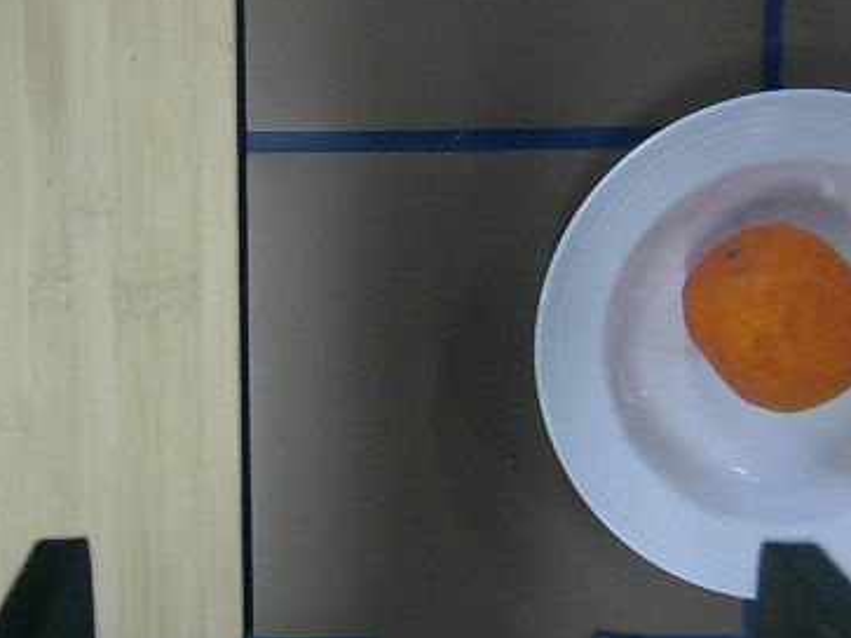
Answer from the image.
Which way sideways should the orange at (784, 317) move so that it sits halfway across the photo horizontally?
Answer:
Left.
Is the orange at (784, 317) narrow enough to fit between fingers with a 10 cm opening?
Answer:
Yes.
